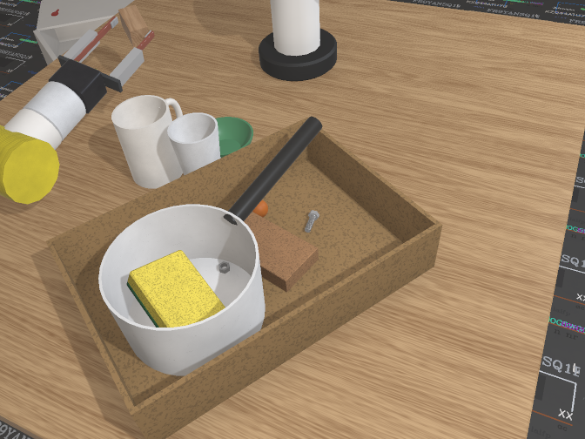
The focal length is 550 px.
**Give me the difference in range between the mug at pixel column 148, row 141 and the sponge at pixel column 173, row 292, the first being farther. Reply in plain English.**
Close to 15 centimetres.

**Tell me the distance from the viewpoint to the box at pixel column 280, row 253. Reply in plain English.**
Depth: 68 centimetres.

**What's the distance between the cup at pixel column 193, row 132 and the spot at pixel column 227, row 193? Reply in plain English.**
It's about 10 centimetres.

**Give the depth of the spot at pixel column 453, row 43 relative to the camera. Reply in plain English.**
Roughly 103 centimetres.

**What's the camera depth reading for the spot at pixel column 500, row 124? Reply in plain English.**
Somewhere near 86 centimetres.

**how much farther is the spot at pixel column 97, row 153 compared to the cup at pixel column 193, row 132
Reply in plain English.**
It's 12 centimetres farther away.

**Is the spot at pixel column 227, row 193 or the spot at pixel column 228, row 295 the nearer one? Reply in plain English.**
Going with the spot at pixel column 228, row 295.

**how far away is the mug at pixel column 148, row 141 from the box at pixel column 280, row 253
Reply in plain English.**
It comes to 24 centimetres.

